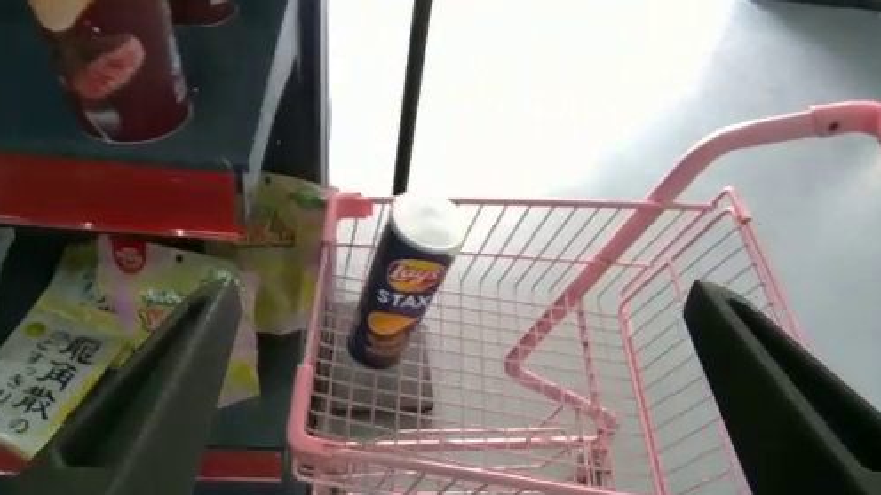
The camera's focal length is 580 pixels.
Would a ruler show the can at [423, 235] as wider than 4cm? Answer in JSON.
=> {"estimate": true}
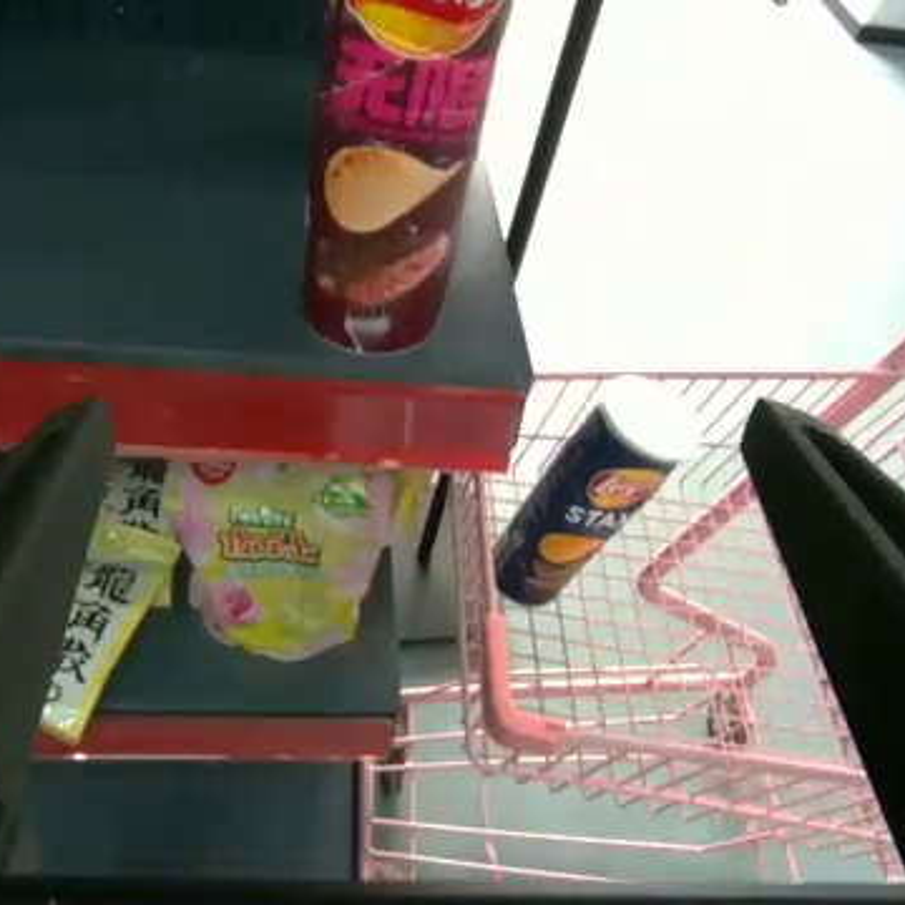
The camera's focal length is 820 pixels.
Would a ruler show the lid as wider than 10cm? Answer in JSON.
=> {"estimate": false}
